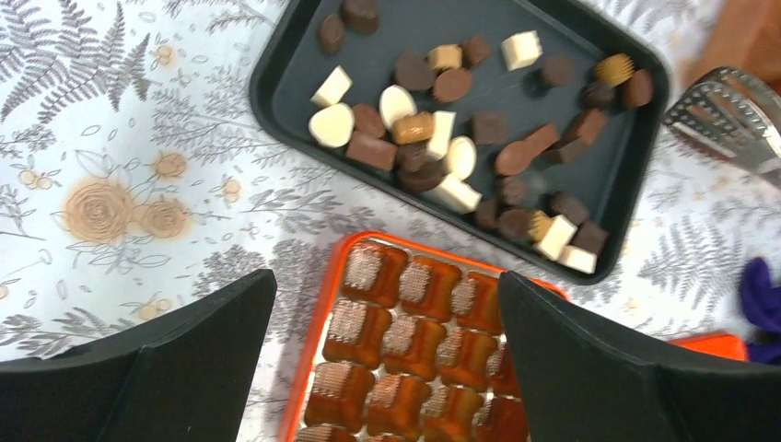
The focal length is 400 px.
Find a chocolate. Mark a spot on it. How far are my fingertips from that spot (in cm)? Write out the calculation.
Where the fingertips would meet: at (386, 275), depth ≈ 14.9 cm
Chocolate: at (413, 74), depth ≈ 31.7 cm
Ahead = object depth − fingertip depth = 31.7 − 14.9 = 16.8 cm
Right of the fingertips ≈ 1.9 cm
Down from the fingertips ≈ -14.0 cm
Total distance = √(ahead² + right² + down²) = √(16.8² + 1.9² + (-14.0)²) = 22.0 cm
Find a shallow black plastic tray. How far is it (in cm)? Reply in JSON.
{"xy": [421, 23], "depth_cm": 33.8}
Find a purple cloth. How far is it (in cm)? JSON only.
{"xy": [760, 295], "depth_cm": 40.8}
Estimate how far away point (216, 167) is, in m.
0.293
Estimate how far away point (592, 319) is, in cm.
9.3
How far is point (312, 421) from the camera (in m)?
0.258
